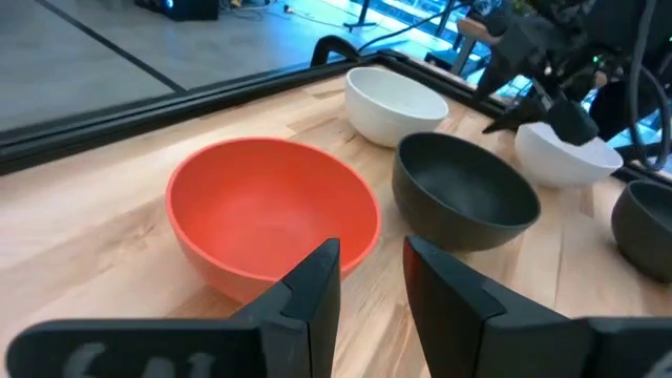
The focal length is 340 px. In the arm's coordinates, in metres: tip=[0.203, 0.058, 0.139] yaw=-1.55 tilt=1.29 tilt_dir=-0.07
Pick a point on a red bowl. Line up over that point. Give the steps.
Red bowl: pixel (268, 214)
Spot straight below the gripper: below the image
Error right in the image ≈ -0.037 m
Error up in the image ≈ 0.156 m
Image right, in the arm's axes = (cos(yaw), sin(yaw)) = (cos(-1.55), sin(-1.55)) = (0.021, -1.000)
Image up, in the arm's axes = (-sin(yaw), cos(yaw)) = (1.000, 0.021)
Move = error right × image right + error up × image up = -0.037 × (0.021, -1.000) + 0.156 × (1.000, 0.021) = (0.155, 0.040) m
New position = tip + move = (0.203, 0.058) + (0.155, 0.040) = (0.358, 0.098) m
Distance to move = √(0.155² + 0.040²) = 0.160 m
Lined up to begin with (within 0.02 m)? 0.160 ≥ 0.02, so no
